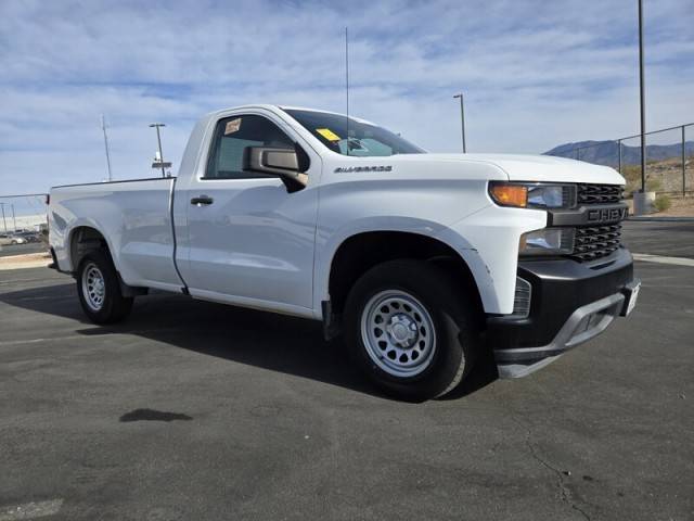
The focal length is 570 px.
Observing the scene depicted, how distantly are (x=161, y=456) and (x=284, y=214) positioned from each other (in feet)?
6.00

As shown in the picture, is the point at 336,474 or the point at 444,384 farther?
the point at 444,384

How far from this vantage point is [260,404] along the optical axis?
3686mm

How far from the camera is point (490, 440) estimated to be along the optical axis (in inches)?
121

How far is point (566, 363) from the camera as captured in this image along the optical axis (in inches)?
169

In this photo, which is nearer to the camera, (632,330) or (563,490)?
(563,490)

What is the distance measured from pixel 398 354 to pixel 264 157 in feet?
5.07

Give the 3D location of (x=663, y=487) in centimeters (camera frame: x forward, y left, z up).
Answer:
(253, -141, -101)

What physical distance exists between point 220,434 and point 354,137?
2.44 m

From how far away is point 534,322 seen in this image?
309 centimetres

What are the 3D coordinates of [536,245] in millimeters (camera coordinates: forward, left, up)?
(3129, -1041, 81)

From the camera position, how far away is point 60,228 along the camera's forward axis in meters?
6.50

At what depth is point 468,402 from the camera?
3.61 m

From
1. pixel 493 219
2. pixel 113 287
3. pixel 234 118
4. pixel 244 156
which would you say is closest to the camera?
pixel 493 219

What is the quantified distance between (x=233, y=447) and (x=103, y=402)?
1.27 metres

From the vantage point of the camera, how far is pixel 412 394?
11.7 ft

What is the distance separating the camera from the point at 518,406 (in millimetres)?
3520

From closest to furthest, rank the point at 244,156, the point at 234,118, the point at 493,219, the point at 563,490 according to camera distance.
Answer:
1. the point at 563,490
2. the point at 493,219
3. the point at 244,156
4. the point at 234,118

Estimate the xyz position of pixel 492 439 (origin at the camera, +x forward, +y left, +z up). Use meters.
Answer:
(3.07, -0.79, -0.96)

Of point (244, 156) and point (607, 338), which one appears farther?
point (607, 338)

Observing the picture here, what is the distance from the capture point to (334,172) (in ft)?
12.6

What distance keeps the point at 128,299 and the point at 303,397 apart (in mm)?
3179

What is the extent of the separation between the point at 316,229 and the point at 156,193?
2035mm
